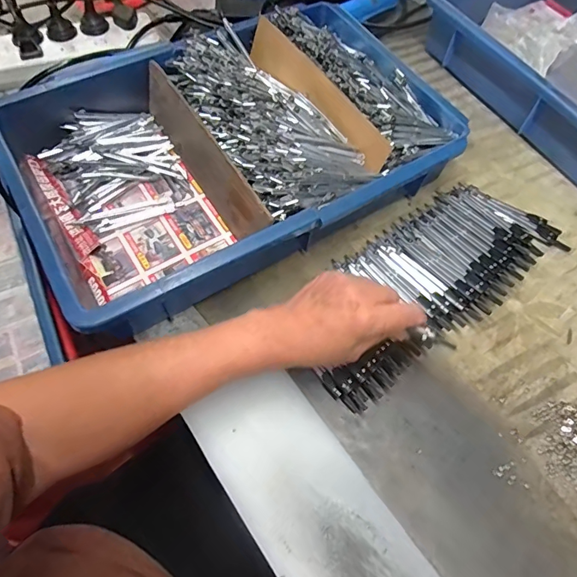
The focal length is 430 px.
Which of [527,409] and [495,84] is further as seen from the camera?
[495,84]

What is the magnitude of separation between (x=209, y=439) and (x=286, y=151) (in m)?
0.263

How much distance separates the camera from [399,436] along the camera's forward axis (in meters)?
0.374

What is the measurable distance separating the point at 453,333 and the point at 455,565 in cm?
18.8

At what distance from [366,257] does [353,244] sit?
0.024 metres

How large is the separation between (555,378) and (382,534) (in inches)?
8.52

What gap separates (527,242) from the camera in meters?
0.440

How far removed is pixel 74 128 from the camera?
473 millimetres

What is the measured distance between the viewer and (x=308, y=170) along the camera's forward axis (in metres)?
0.401

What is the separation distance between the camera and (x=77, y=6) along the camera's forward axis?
1.973 feet

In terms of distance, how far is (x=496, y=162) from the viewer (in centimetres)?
52.8

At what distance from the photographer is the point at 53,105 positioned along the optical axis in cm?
46.1

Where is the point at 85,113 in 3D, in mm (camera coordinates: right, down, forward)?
(-224, -194, 473)

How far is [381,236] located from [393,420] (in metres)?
0.192

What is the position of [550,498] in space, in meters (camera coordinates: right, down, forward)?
(0.212, 0.169, 0.358)

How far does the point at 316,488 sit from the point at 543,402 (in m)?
0.220

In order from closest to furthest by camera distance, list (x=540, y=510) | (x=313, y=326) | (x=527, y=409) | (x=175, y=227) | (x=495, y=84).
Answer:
1. (x=313, y=326)
2. (x=540, y=510)
3. (x=527, y=409)
4. (x=175, y=227)
5. (x=495, y=84)

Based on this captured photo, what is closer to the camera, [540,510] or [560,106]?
[540,510]

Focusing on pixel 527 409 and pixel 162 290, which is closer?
pixel 162 290

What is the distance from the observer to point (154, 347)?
31.6 centimetres

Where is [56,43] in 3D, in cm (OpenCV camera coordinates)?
(-29.2, -30.9, 53.6)

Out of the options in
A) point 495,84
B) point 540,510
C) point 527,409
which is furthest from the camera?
point 495,84

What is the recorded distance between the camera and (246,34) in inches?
20.10
